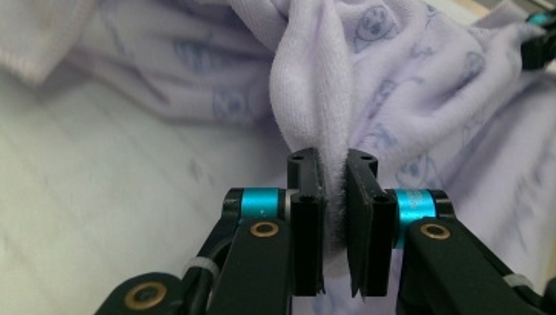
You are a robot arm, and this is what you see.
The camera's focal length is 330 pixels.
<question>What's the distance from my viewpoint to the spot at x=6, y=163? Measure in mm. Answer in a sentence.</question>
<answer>The spot at x=6, y=163 appears at a camera distance of 144 millimeters.</answer>
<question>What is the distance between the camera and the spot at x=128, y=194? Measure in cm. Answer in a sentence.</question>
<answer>Looking through the camera, the spot at x=128, y=194 is about 14.6 centimeters away.</answer>
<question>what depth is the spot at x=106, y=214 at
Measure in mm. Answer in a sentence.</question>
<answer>The camera is separated from the spot at x=106, y=214 by 139 millimeters.</answer>
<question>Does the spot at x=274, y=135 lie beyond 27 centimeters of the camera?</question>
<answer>nope</answer>
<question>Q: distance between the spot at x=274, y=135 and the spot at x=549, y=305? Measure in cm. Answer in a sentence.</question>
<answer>The estimated distance from the spot at x=549, y=305 to the spot at x=274, y=135 is 14.6 centimeters.</answer>
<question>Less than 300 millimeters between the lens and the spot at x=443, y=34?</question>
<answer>yep</answer>
